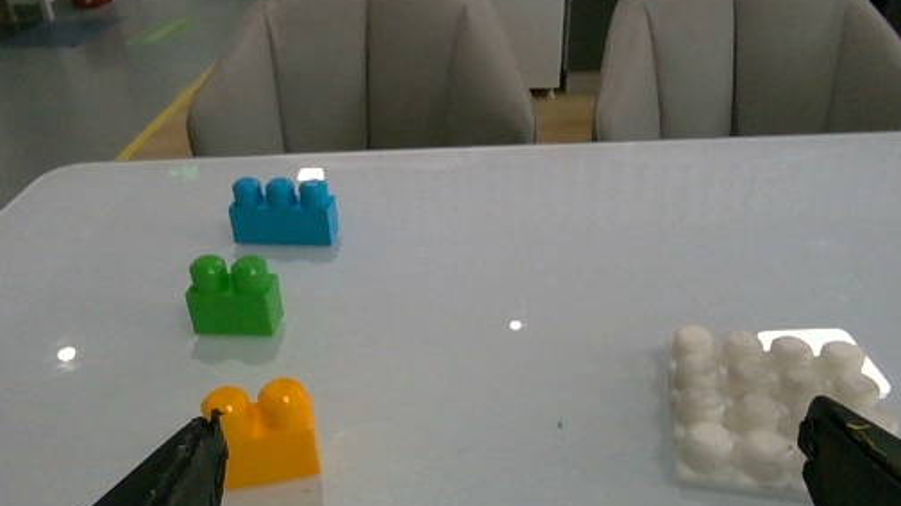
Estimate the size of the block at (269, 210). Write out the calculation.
Real size ~ 10.1 cm
Opposite edges: (229, 210), (336, 212)
Apparent size = sqrt((336 - 229)**2 + (212 - 210)**2) = 107 px
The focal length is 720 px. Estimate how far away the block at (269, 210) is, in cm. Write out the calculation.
Depth = focal length * real size / apparent size = 720 * 10.1 / 107 = 68.0 cm
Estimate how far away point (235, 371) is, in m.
0.52
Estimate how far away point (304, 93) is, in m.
1.06
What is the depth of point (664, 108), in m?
1.03
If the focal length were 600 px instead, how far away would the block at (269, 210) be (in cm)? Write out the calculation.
Depth = focal length * real size / apparent size = 600 * 10.1 / 107 = 56.6 cm
